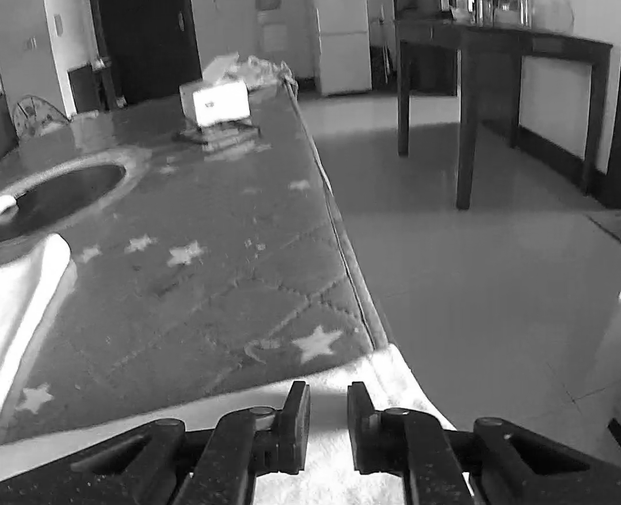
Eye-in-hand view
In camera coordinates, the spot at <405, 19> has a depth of 375cm.
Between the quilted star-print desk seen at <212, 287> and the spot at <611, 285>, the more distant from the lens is the spot at <611, 285>.
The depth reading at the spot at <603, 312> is 113cm.
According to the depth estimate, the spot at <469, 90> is 150cm from the camera.
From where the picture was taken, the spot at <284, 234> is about 31cm away.
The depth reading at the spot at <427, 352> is 110cm.
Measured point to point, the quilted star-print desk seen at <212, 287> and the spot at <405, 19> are 433cm apart.
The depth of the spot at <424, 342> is 113cm.
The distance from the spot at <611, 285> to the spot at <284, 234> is 142cm.
